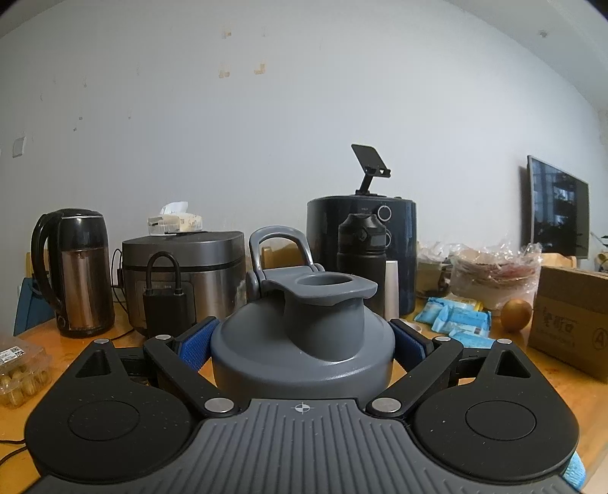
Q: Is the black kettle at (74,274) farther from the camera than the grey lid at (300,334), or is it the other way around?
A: Depth comparison of the black kettle at (74,274) and the grey lid at (300,334): the farther is the black kettle.
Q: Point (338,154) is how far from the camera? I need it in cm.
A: From where the picture was taken, point (338,154) is about 100.6 centimeters away.
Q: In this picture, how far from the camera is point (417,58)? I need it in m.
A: The distance from the camera to point (417,58) is 1.001 meters.
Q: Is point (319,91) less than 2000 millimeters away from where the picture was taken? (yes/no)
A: Yes.
